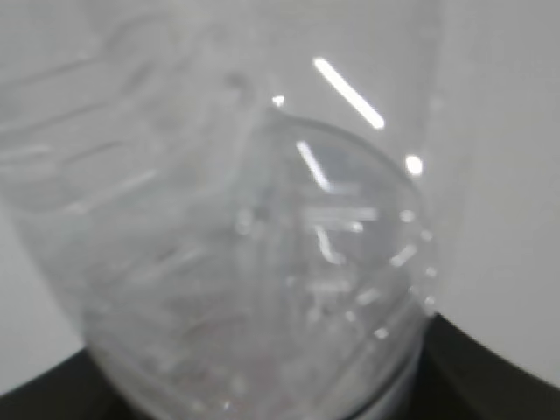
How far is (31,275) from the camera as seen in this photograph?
33.4 centimetres

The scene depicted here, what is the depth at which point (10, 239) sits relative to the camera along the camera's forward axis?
12.71 inches

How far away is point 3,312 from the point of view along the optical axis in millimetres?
301

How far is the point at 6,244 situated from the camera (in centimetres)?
31.8

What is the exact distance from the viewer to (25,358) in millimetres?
310

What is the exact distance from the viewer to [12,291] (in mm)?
314

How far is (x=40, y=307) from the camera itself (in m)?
0.335

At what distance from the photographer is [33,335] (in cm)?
32.2
